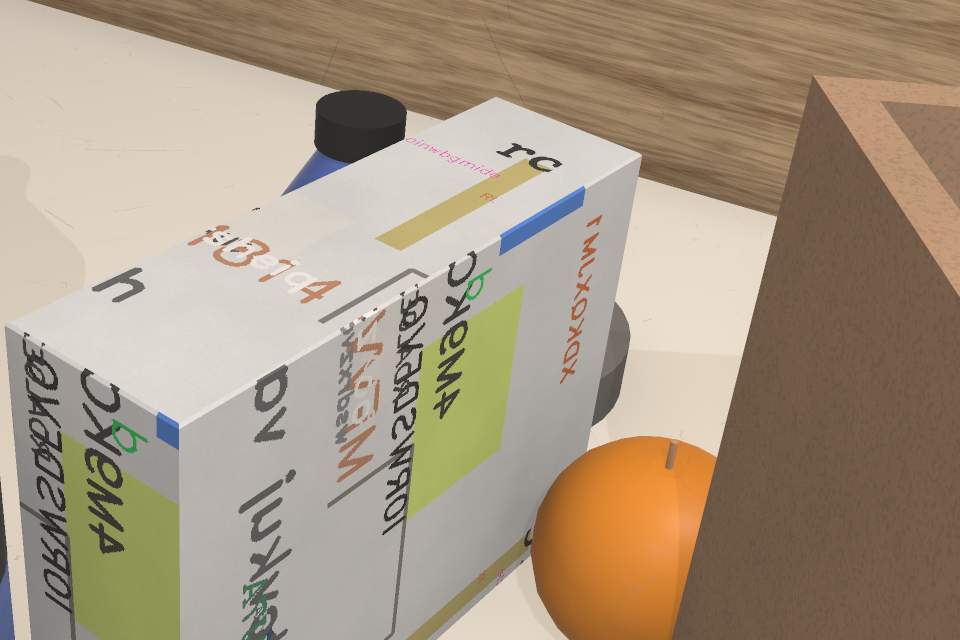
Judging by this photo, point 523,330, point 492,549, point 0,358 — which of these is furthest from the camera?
point 0,358

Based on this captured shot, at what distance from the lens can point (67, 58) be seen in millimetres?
825

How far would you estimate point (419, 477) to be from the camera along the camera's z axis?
0.407 meters

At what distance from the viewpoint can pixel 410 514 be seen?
0.412 m

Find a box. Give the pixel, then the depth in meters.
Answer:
[325,396], 0.347 meters

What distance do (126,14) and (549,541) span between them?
551 millimetres

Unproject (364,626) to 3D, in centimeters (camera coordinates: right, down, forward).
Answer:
(-3.4, 9.0, 41.6)

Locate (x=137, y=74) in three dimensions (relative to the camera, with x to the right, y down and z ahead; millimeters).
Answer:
(-198, -142, 817)

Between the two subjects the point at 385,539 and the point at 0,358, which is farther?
the point at 0,358

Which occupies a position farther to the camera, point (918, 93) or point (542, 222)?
point (542, 222)

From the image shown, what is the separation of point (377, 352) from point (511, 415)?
93 mm

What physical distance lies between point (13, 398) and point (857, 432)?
0.196 metres

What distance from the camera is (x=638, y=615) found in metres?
0.424

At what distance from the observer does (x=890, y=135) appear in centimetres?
30.1

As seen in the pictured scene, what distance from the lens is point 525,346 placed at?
431mm

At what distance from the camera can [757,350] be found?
35.5 centimetres

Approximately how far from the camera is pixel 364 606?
411 millimetres
